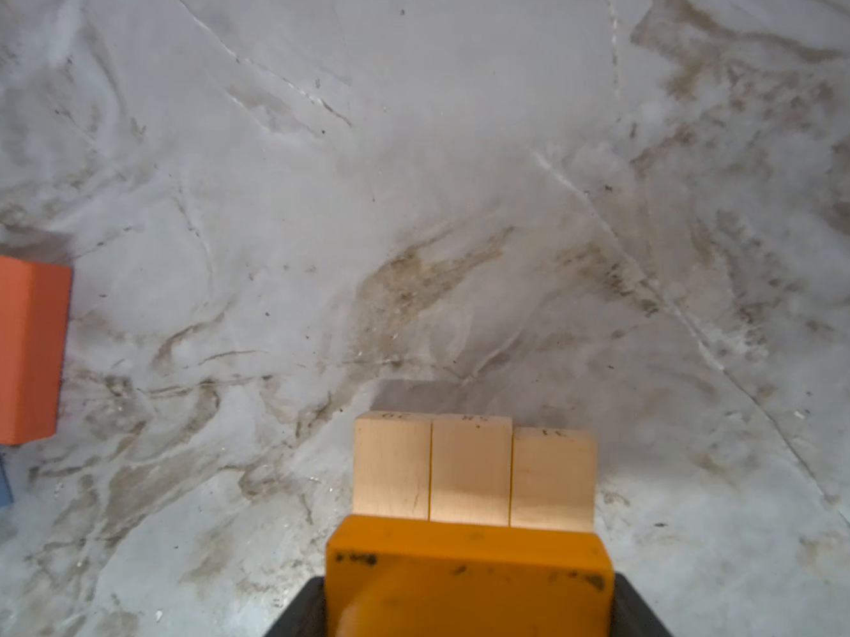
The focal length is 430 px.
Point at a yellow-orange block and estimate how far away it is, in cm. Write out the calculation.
Pixel: (460, 607)
Edge pixels: (326, 597), (609, 619)
Apparent size = √((609 - 326)² + (619 - 597)²) = 284 px
Real size ≈ 5.4 cm
Distance from the camera = focal length · real size / apparent size = 430 · 5.4 / 284 = 8.2 cm
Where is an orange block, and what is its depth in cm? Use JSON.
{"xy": [13, 296], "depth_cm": 14.5}
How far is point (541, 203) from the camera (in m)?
0.140
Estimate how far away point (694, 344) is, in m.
0.136
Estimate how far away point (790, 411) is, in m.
0.133
